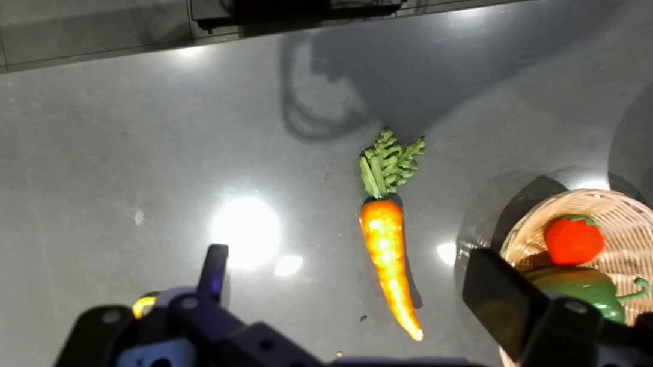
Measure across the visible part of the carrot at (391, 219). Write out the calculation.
Actual span ≈ 17.8 cm
Opposite edges: (390, 309), (392, 131)
Span in the image = √((392 - 390)² + (309 - 131)²) = 178 px
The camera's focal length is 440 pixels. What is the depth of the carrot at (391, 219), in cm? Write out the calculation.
Distance = focal length · actual span / span in the image = 440 · 17.8 / 178 = 44.0 cm
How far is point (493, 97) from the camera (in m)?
0.436
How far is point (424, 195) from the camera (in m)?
0.459
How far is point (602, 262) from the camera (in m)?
0.446
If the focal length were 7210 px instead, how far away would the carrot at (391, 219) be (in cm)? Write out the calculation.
Distance = focal length · actual span / span in the image = 7210 · 17.8 / 178 = 721.0 cm
